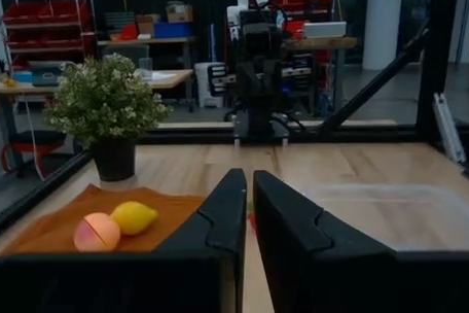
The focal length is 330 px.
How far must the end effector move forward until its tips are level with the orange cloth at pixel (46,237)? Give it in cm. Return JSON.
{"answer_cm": 25.5}
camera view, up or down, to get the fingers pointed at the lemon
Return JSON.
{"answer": "down"}
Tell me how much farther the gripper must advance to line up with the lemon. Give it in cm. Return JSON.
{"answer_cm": 26.8}
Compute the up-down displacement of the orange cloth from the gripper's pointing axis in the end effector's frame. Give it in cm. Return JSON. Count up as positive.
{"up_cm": -21.7}
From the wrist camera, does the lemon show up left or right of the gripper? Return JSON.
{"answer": "left"}
